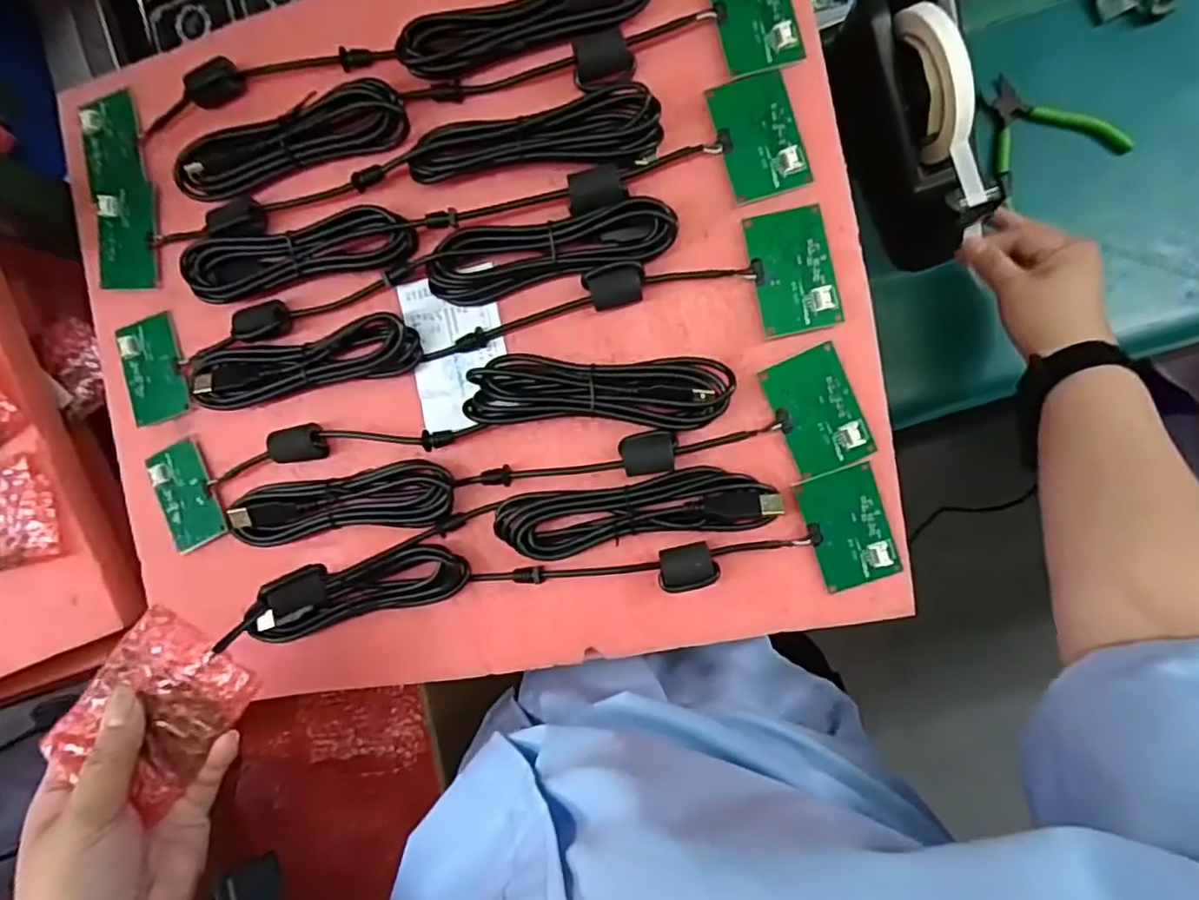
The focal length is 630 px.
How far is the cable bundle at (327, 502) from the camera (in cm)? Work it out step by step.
Opposite edges: (226, 515), (455, 486)
Real size ≈ 14.5 cm
Size in the image = sqrt((455 - 226)^2 + (515 - 486)^2) = 231 px
Distance = focal length * real size / size in the image = 630 * 14.5 / 231 = 39.5 cm
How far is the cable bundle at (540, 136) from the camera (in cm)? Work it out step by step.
Opposite edges: (408, 169), (661, 115)
Real size ≈ 15.0 cm
Size in the image = sqrt((661 - 408)^2 + (169 - 115)^2) = 259 px
Distance = focal length * real size / size in the image = 630 * 15.0 / 259 = 36.5 cm
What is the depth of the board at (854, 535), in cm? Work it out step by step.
Opposite edges: (829, 473), (865, 583)
Real size ≈ 6.8 cm
Size in the image = sqrt((865 - 829)^2 + (583 - 473)^2) = 116 px
Distance = focal length * real size / size in the image = 630 * 6.8 / 116 = 36.9 cm
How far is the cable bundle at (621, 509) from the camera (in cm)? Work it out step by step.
Opposite edges: (495, 535), (776, 491)
Real size ≈ 16.7 cm
Size in the image = sqrt((776 - 495)^2 + (535 - 491)^2) = 284 px
Distance = focal length * real size / size in the image = 630 * 16.7 / 284 = 37.0 cm
